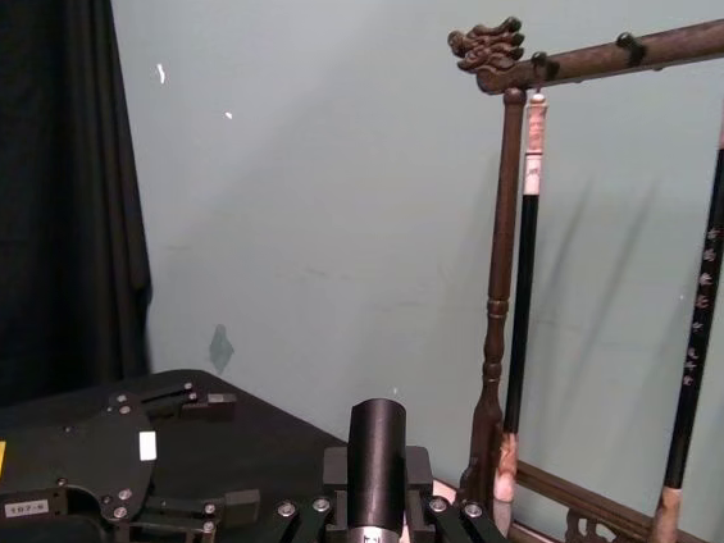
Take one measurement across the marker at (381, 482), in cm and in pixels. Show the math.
Real size ≈ 1.7 cm
Edges: (347, 482), (403, 483)
Apparent size = √((403 − 347)² + (483 − 482)²) = 56 px
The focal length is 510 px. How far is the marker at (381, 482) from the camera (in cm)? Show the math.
Distance from the camera = focal length × real size ÷ apparent size = 510 × 1.7 ÷ 56 = 15.5 cm
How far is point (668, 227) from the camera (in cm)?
31.9
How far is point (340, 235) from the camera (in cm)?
52.8
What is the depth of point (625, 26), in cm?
32.3
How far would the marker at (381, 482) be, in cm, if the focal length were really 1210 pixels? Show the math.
Distance from the camera = focal length × real size ÷ apparent size = 1210 × 1.7 ÷ 56 = 36.7 cm
